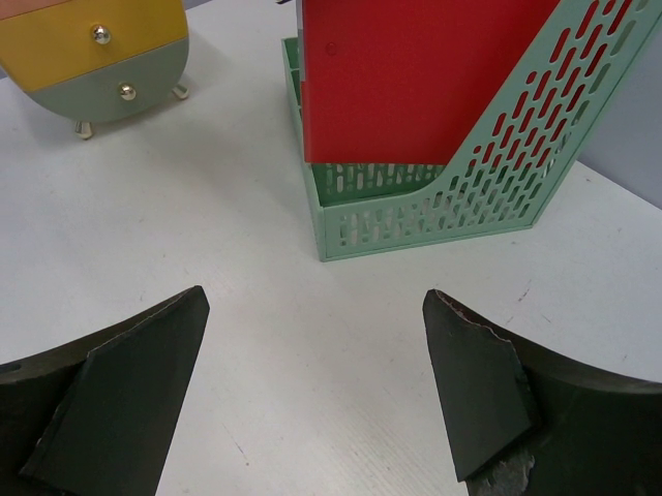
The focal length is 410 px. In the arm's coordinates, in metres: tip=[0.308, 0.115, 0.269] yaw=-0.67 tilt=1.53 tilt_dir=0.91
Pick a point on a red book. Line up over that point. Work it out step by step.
Red book: at (403, 74)
Where the gripper would land: (323, 446)
Offset right in the picture ≈ 0.059 m
Offset up in the picture ≈ 0.224 m
Picture right, in the arm's axes = (cos(yaw), sin(yaw)) = (cos(-0.67), sin(-0.67)) = (0.784, -0.621)
Picture up, in the arm's axes = (-sin(yaw), cos(yaw)) = (0.621, 0.784)
Move = offset right × picture right + offset up × picture up = 0.059 × (0.784, -0.621) + 0.224 × (0.621, 0.784) = (0.185, 0.139) m
Target = tip + move = (0.308, 0.115) + (0.185, 0.139) = (0.493, 0.254) m
Length of the move = √(0.185² + 0.139²) = 0.231 m
Lined up before moving (within 0.02 m)? 0.231 ≥ 0.02, so no
